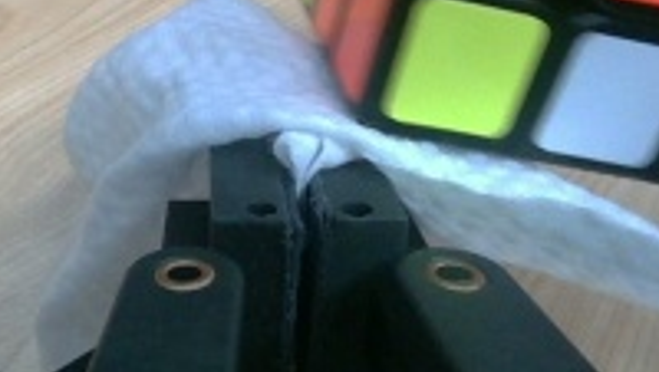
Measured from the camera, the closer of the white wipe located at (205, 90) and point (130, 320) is point (130, 320).
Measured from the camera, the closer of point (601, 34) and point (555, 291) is point (601, 34).
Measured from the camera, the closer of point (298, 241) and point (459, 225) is point (298, 241).
